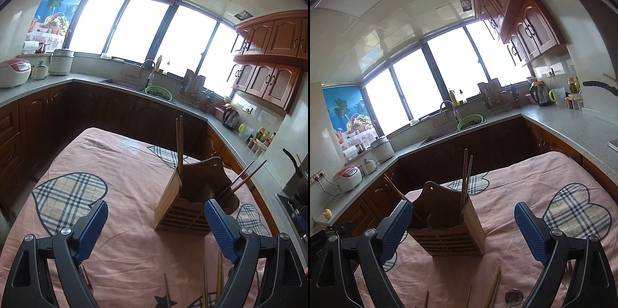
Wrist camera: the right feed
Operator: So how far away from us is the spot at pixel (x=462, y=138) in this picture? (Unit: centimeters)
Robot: 145.1 cm.
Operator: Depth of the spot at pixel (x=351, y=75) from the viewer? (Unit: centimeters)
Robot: 153.5 cm.
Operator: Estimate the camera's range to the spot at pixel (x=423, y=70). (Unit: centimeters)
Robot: 190.1 cm.
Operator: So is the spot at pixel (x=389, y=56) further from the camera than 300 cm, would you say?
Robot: No.
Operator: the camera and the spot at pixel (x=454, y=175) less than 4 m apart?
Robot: Yes.
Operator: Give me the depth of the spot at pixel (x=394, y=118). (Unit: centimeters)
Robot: 221.7 cm.
